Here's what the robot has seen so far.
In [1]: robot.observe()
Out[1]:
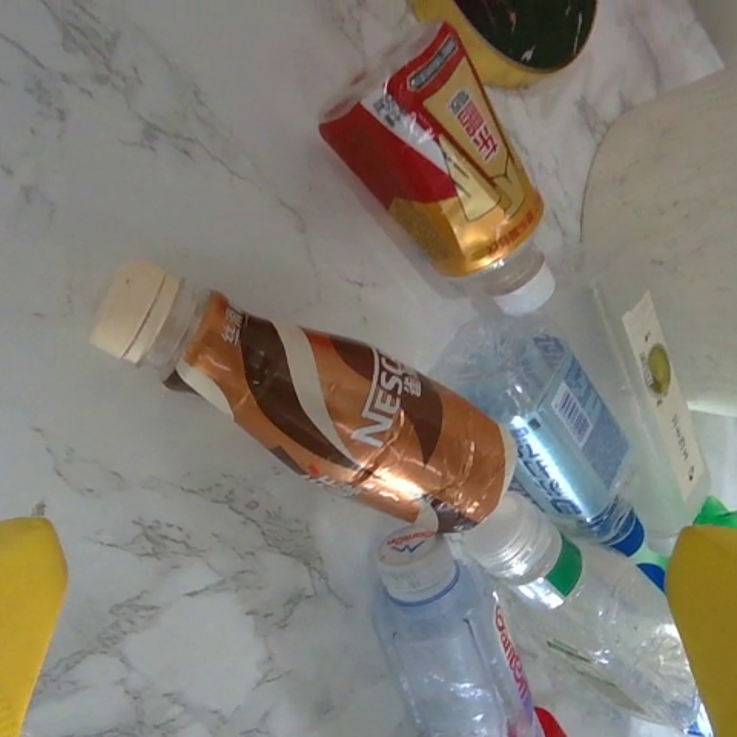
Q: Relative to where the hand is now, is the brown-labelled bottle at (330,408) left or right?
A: left
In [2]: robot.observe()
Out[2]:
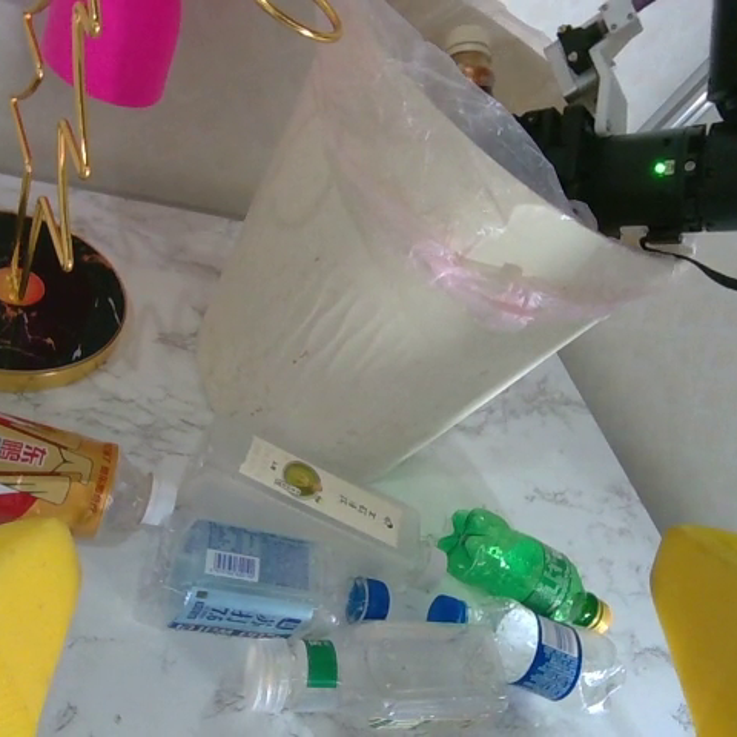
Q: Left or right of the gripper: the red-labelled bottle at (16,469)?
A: left
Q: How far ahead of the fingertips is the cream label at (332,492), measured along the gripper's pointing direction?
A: 253 mm
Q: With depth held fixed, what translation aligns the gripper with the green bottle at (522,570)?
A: 125 mm to the right, 304 mm down
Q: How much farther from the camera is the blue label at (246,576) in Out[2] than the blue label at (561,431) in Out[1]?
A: 79 mm
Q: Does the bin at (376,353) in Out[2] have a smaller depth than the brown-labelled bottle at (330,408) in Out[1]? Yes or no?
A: no
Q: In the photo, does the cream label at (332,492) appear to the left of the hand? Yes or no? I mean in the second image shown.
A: yes
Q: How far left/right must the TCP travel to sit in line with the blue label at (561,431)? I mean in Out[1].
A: 88 mm to the right
